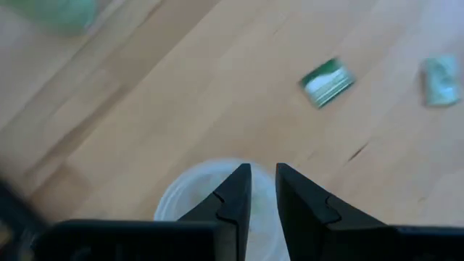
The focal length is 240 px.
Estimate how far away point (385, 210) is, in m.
0.264
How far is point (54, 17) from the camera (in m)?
0.230
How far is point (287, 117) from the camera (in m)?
0.267
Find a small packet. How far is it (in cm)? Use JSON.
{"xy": [328, 80], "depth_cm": 27.3}
